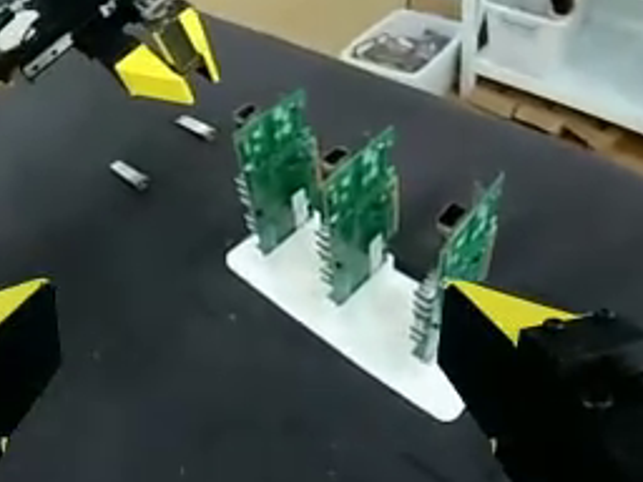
Tell me which of the spot at (400, 3) and the spot at (131, 294) is more distant from the lens.
The spot at (400, 3) lies farther out.

I'd like to know which is nearer the camera: the spot at (400, 96) or the spot at (126, 279).
the spot at (126, 279)

Which is closer: the spot at (99, 86), the spot at (129, 302)?
The spot at (129, 302) sits closer.

Give me the range from the camera to the spot at (51, 423). (Unit: cm)
Close to 34.6 centimeters.

What's the 3D distance the spot at (99, 86) to the spot at (129, 302) in cm?
My estimate is 38.1 centimeters.

